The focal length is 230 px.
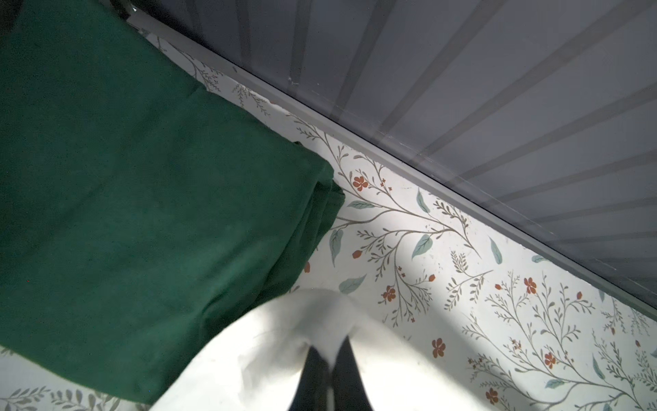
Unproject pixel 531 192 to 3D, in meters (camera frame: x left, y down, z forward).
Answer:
(-0.225, -0.013, 0.255)

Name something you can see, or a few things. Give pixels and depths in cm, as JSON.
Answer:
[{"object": "folded dark green t-shirt", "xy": [124, 195], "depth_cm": 15.1}, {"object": "grey ribbed back wall", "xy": [498, 89], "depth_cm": 17.8}]

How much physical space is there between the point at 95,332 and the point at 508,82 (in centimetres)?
31.8

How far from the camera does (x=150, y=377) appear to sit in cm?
15.2

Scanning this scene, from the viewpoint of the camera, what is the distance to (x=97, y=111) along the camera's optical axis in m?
0.156

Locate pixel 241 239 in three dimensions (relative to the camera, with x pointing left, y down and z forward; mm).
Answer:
(62, 22, 163)

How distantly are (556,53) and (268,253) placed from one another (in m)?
0.225

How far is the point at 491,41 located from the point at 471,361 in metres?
0.268

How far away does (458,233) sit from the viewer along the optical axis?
10.49 inches

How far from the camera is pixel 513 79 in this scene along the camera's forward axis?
0.167 metres

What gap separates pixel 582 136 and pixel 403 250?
0.167m

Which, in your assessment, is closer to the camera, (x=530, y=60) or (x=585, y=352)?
(x=530, y=60)

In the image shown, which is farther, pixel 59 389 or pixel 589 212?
pixel 589 212

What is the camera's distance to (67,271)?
137mm

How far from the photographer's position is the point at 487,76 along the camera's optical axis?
0.173 m

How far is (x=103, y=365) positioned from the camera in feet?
0.464

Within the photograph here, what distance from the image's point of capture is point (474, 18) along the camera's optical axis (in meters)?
0.146

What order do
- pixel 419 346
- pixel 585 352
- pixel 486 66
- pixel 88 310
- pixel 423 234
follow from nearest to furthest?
pixel 88 310, pixel 486 66, pixel 419 346, pixel 423 234, pixel 585 352
